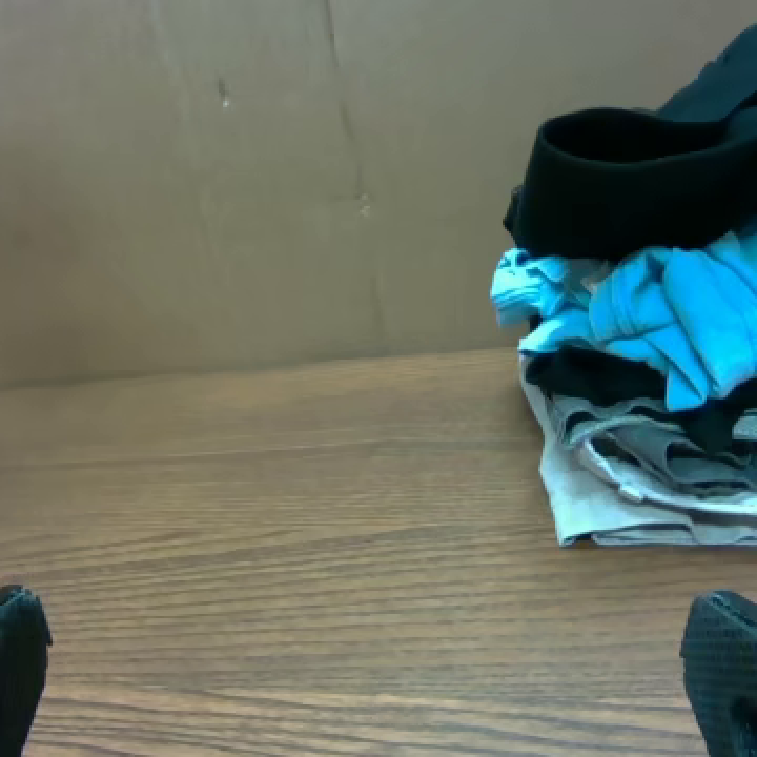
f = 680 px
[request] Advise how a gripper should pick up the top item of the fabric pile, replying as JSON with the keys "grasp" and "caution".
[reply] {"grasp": "Pinch a raised fold or edge of the top item and lift it slowly straight up.", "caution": "Avoid catching the layers beneath, which could drag or topple the pile."}
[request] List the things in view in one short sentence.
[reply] There is a pile of fabric items, a wood-grain surface, a plain brownish panel behind it, and two dark gripper fingertips.
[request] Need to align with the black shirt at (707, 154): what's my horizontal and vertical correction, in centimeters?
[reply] 14.3 to the right; 3.7 up
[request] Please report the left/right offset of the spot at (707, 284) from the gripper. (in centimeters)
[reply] 16.1 to the right
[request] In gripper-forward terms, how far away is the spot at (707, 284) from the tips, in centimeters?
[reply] 24.1
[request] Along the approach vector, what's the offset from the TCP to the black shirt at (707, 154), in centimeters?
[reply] 22.8
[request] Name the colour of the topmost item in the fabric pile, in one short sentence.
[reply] The topmost item is black.
